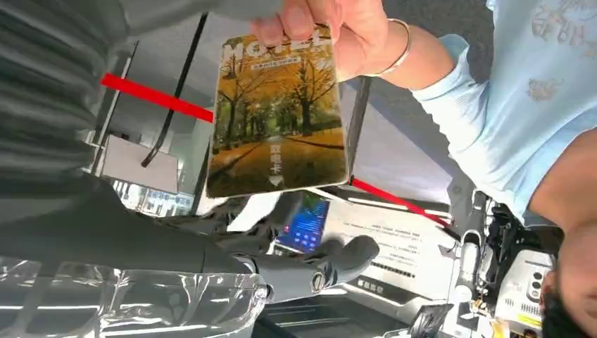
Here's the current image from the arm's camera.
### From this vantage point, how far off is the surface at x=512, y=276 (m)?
1.29 metres

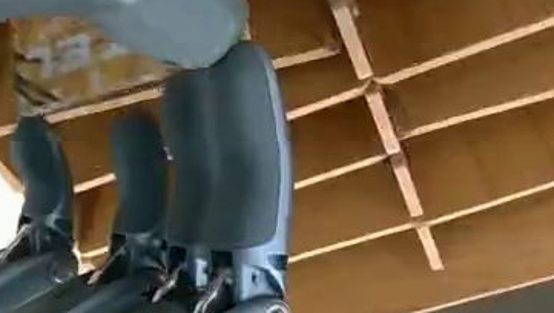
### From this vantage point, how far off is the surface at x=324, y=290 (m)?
0.22 metres

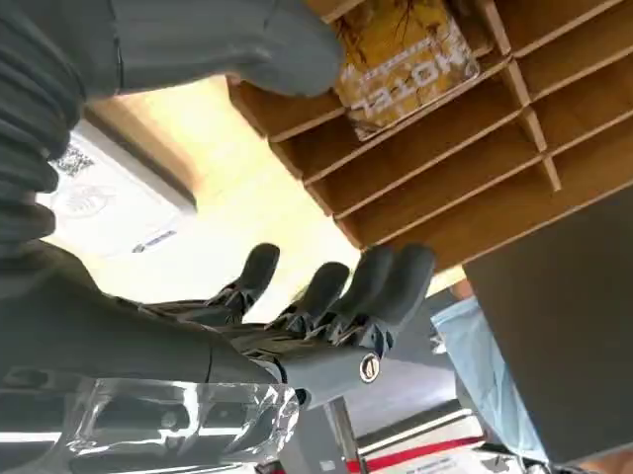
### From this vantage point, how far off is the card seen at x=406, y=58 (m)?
0.17 metres

